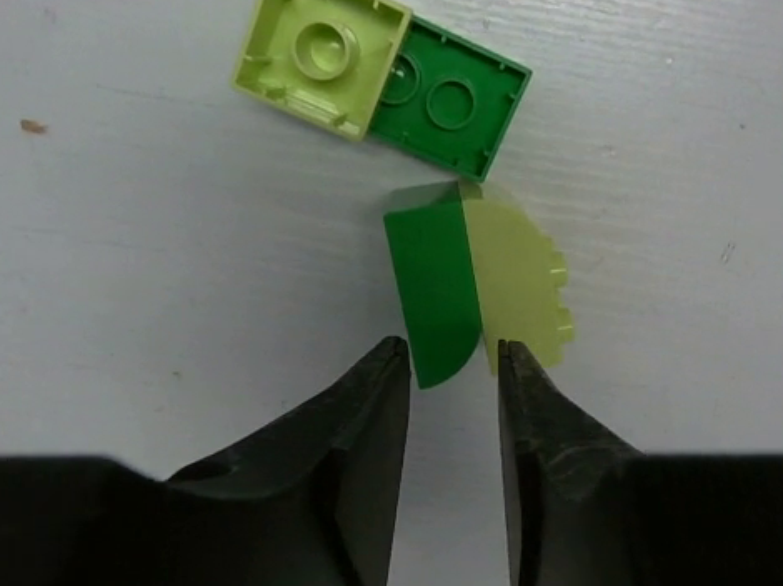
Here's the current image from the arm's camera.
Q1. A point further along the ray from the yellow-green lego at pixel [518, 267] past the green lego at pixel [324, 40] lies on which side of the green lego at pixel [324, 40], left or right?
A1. left

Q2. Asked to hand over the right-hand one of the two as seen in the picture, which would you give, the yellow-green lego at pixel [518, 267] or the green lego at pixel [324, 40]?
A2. the yellow-green lego

